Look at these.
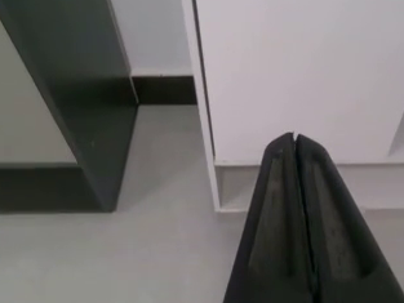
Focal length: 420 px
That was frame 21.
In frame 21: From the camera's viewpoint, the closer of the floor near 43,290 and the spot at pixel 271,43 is the spot at pixel 271,43.
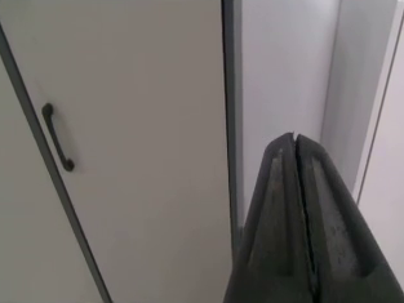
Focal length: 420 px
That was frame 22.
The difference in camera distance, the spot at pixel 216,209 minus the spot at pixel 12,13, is 15.9 centimeters.
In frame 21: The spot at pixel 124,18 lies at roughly 73.6 centimeters from the camera.
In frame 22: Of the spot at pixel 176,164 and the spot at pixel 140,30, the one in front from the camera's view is the spot at pixel 140,30.
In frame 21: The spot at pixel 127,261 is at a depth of 65.3 centimeters.
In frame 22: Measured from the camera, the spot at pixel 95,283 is 76.1 centimeters away.
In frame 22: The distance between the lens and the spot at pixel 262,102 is 81.6 centimeters.
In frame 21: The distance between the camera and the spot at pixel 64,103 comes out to 54.7 centimeters.
